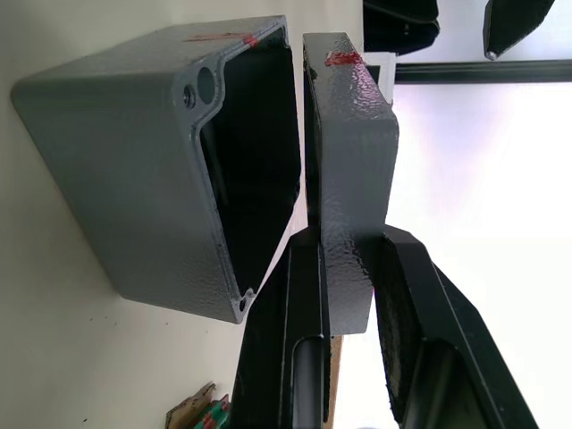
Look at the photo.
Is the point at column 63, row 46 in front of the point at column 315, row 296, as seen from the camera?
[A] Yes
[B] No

B

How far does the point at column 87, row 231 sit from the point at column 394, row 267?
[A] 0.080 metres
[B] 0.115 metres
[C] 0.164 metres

A

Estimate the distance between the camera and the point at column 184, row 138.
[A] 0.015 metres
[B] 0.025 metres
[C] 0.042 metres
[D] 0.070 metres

D

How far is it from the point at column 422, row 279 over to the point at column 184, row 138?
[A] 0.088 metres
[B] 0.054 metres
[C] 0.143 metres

B

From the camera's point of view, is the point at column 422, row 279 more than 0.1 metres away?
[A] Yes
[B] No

B

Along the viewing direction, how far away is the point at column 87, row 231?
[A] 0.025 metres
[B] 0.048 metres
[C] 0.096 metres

C

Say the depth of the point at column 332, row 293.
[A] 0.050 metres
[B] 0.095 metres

B

